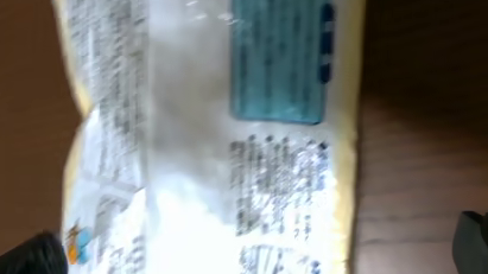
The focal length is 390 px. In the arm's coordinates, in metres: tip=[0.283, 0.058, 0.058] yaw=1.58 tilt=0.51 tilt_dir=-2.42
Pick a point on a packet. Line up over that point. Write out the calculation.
Packet: pixel (210, 0)
Going straight down, the gripper lands at: (300, 199)
Offset right in the image ≈ -0.034 m
Offset up in the image ≈ 0.077 m
Image right, in the arm's axes = (cos(yaw), sin(yaw)) = (cos(1.58), sin(1.58)) = (-0.009, 1.000)
Image up, in the arm's axes = (-sin(yaw), cos(yaw)) = (-1.000, -0.009)
Move = offset right * image right + offset up * image up = -0.034 * (-0.009, 1.000) + 0.077 * (-1.000, -0.009) = (-0.077, -0.035) m
Target = tip + move = (0.283, 0.058) + (-0.077, -0.035) = (0.206, 0.023) m
Distance to move = sqrt((-0.077)^2 + (-0.035)^2) = 0.085 m
Lined up before moving (within 0.02 m)? 0.085 >= 0.02, so no
